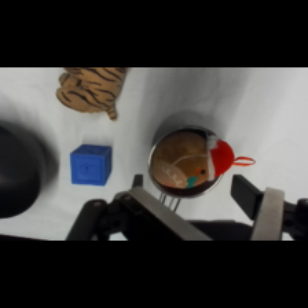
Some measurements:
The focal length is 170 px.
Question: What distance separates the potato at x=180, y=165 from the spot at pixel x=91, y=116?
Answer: 17.8 cm

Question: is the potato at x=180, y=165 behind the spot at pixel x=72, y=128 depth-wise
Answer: no

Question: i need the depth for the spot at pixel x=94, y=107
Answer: 24.1 cm

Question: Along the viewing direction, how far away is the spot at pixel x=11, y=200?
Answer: 30.3 cm

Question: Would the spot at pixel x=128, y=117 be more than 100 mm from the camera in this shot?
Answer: yes

